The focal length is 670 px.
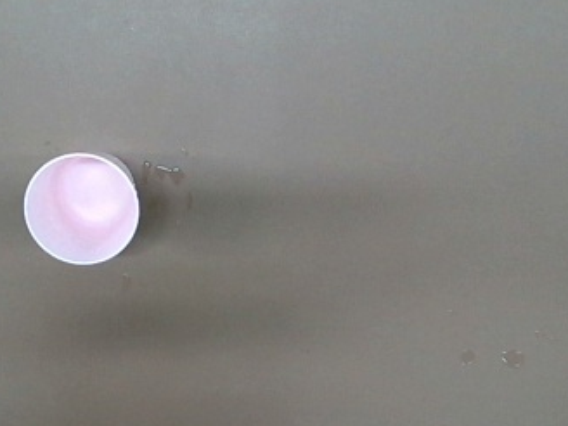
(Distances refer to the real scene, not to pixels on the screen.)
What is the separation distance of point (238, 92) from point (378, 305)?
0.691 feet

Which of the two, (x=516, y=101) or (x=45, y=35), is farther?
(x=516, y=101)

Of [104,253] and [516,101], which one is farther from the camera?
[516,101]

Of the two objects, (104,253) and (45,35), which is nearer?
(104,253)

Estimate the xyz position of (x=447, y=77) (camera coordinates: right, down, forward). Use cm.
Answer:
(12.2, -10.2, 53.6)

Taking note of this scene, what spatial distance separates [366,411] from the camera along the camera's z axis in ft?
1.94

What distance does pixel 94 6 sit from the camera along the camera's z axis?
48.6cm

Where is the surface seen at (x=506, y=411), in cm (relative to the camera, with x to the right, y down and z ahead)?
(19.7, 17.8, 61.1)

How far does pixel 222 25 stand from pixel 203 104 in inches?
2.32

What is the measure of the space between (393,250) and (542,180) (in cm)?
13.0

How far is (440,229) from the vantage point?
1.848 feet

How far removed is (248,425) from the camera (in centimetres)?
57.8

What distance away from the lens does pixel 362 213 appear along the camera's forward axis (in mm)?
551

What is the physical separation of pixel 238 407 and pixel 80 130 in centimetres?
26.8

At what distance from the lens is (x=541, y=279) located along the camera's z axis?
58.6 centimetres

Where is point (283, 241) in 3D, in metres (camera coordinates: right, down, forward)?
(-0.002, 0.024, 0.546)

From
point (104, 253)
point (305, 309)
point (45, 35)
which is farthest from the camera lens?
point (305, 309)

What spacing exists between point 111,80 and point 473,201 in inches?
11.84

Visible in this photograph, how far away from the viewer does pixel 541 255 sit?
58.1 cm

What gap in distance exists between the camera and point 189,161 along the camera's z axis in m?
0.52

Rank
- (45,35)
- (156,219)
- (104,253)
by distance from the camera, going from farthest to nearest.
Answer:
(156,219) > (45,35) > (104,253)

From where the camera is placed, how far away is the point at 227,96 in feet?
1.69

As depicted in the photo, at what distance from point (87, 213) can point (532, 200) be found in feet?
1.17
